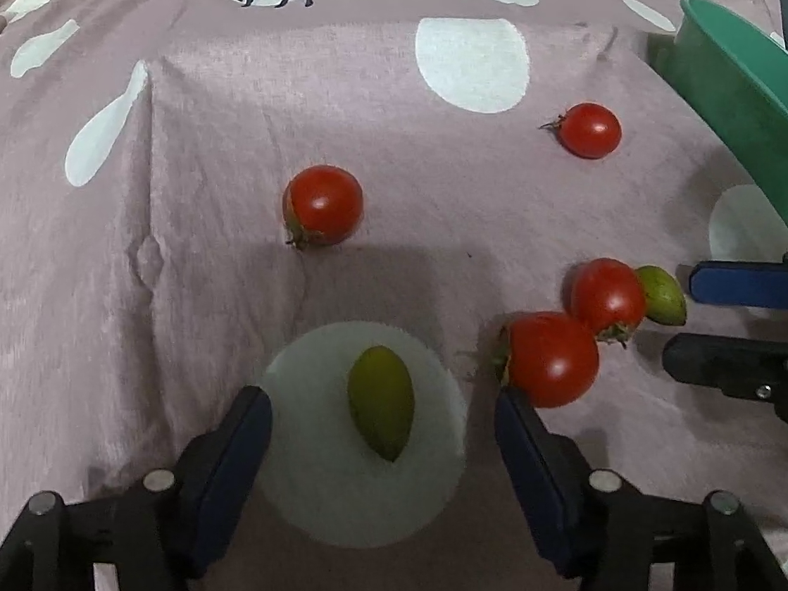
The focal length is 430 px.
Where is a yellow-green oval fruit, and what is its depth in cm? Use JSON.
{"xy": [382, 396], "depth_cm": 11.4}
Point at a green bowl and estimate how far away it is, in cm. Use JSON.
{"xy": [730, 71], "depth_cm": 15.2}
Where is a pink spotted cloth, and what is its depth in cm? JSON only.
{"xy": [61, 272], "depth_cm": 13.3}
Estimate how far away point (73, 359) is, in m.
0.099
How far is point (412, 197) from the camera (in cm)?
17.0
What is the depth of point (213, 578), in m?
0.083
